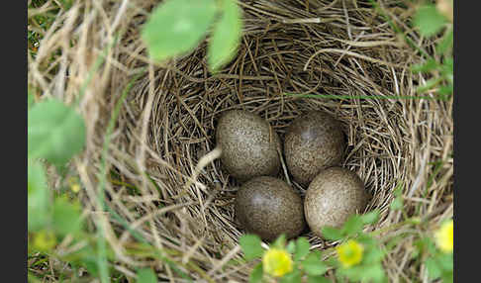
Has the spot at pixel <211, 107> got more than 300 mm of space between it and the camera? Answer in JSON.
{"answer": false}
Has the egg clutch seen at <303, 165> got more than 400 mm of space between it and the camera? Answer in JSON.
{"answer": false}
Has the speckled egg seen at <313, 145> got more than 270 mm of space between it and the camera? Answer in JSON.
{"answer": false}
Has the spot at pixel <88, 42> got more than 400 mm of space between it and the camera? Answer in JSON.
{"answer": false}
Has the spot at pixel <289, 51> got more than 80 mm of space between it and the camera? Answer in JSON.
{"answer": true}
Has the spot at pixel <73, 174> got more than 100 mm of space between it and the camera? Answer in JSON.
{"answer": true}
